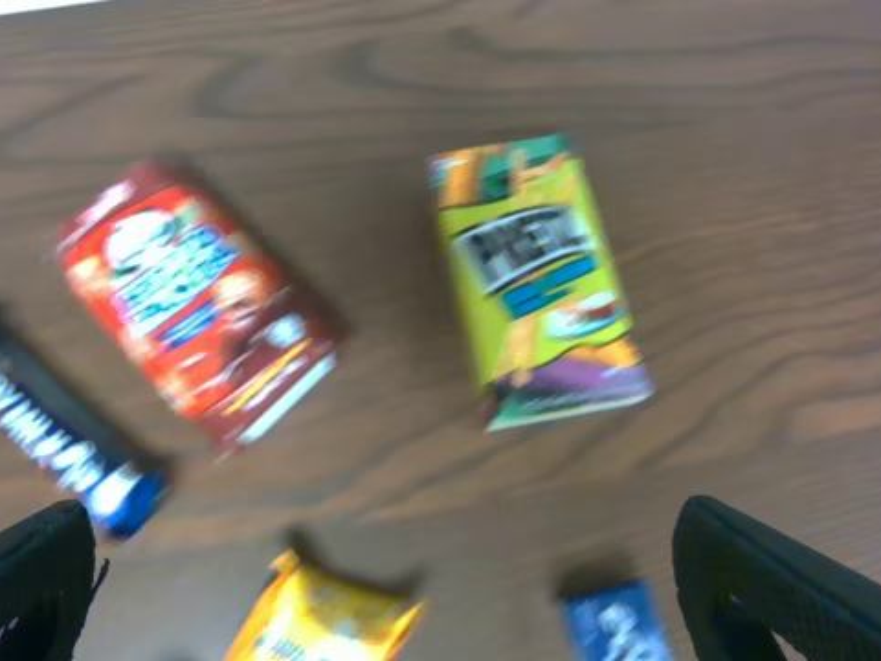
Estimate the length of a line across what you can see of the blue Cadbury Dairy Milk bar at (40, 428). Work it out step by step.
True size ≈ 3.3 cm
Opposite edges: (22, 448), (71, 394)
Apparent size = √((71 - 22)² + (448 - 394)²) = 73 px
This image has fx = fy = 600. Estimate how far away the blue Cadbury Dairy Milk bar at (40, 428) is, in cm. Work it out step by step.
Distance = focal length · true size / apparent size = 600 · 3.3 / 73 = 27.1 cm
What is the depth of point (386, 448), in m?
0.302
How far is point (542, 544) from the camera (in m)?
0.287
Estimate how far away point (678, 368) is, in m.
0.313
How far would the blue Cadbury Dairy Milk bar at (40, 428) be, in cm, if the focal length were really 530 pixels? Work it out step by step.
Distance = focal length · true size / apparent size = 530 · 3.3 / 73 = 24.0 cm
